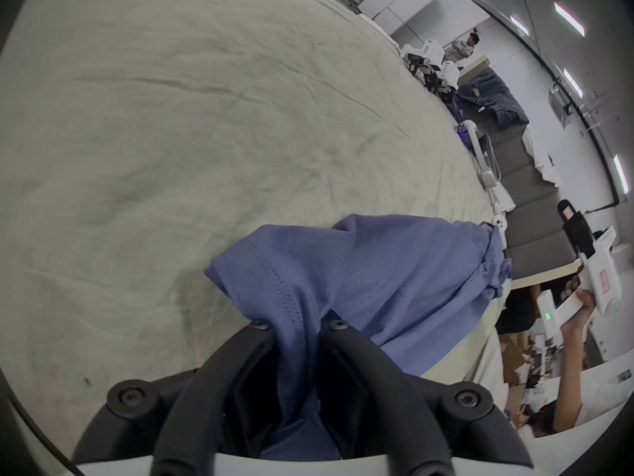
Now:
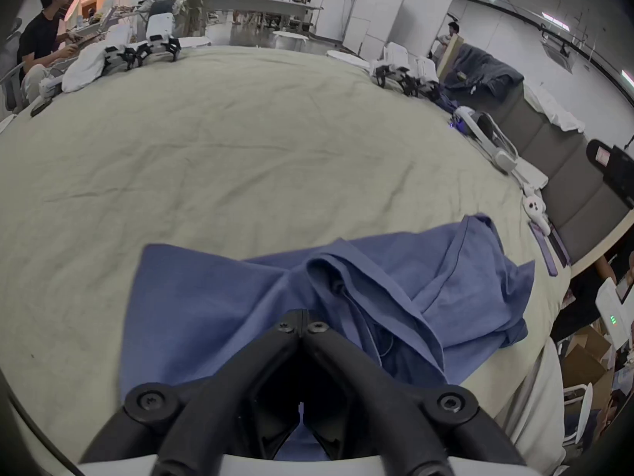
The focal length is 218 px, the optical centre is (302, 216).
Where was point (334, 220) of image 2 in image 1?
[417, 195]
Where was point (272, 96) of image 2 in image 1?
[347, 49]
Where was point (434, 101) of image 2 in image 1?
[445, 103]
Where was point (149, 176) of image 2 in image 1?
[266, 89]
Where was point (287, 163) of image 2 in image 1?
[383, 130]
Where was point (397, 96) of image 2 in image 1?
[423, 88]
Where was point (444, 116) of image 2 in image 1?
[451, 120]
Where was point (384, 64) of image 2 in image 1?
[421, 55]
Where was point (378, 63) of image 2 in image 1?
[413, 50]
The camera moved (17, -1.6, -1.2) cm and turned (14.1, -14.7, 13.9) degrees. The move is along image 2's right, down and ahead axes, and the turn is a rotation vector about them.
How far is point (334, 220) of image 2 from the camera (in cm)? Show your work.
In image 1: (417, 195)
Lens distortion: too large to triangulate
Depth ≈ 22.5 cm
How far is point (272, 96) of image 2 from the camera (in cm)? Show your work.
In image 1: (347, 49)
Lens distortion: too large to triangulate
Depth ≈ 39.4 cm
